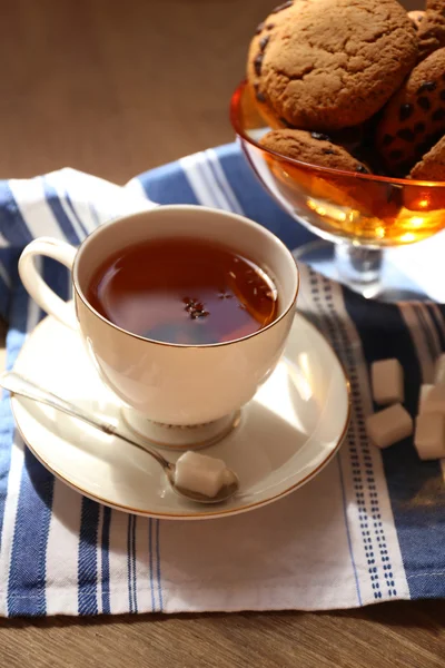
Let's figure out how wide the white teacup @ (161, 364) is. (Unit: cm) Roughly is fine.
9 cm or so.
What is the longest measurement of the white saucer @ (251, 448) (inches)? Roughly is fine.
I'd put the white saucer @ (251, 448) at 6 in.
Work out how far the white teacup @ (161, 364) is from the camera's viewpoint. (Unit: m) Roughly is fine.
0.51 m, roughly.
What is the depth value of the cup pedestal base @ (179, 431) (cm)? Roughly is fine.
It's 55 cm away.
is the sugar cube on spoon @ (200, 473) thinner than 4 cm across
Yes
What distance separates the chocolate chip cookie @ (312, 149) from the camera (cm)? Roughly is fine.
About 58 cm.
